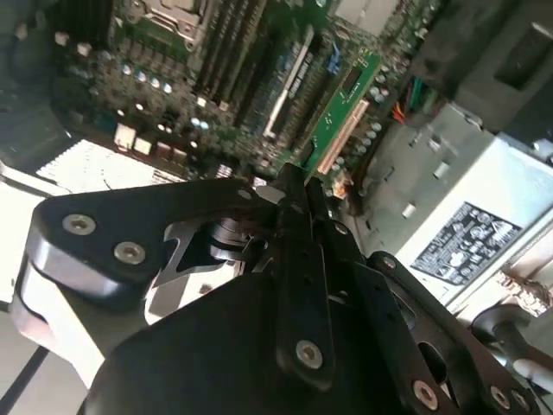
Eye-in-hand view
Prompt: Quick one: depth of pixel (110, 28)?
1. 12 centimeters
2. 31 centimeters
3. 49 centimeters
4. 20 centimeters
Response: 2. 31 centimeters

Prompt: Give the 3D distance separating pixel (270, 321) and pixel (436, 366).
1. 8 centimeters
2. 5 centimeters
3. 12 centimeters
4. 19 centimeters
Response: 2. 5 centimeters

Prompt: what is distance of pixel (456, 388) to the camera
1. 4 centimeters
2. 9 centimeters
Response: 2. 9 centimeters

